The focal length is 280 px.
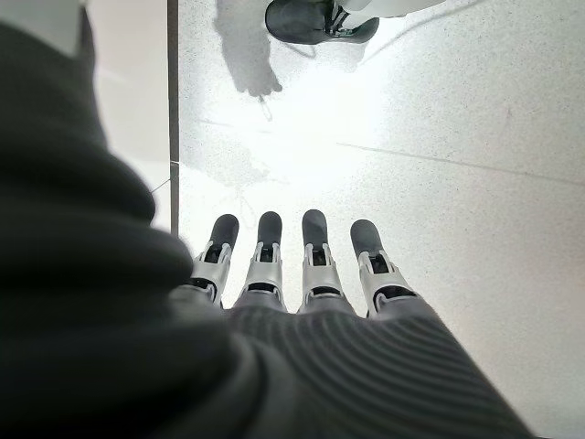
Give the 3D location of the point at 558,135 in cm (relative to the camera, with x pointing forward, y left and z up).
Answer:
(52.6, -51.2, 11.9)

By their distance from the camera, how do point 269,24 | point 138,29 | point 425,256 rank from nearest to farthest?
1. point 138,29
2. point 269,24
3. point 425,256

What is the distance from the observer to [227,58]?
19.70 inches

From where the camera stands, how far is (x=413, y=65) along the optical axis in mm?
492

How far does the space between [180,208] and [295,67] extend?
0.355 m

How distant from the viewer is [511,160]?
21.46 inches

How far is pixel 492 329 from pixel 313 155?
1.968 ft

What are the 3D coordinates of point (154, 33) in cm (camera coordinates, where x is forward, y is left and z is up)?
(39.7, 16.1, 23.0)

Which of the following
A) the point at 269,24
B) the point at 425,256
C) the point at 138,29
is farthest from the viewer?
the point at 425,256

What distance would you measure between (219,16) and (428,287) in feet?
2.235

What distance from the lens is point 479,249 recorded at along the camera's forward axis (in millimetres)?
614

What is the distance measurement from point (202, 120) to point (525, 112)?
574 mm

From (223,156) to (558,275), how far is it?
2.484 ft

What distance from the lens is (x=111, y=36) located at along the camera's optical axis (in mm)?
311

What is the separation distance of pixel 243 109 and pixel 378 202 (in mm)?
323

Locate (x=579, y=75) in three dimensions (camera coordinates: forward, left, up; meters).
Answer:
(0.488, -0.511, 0.213)

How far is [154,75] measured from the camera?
1.362 ft

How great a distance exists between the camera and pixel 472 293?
2.143 ft

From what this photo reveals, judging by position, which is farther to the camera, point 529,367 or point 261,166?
point 529,367

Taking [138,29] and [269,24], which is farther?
[269,24]

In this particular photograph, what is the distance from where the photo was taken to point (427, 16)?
466 millimetres

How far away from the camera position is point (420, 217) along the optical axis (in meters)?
0.591
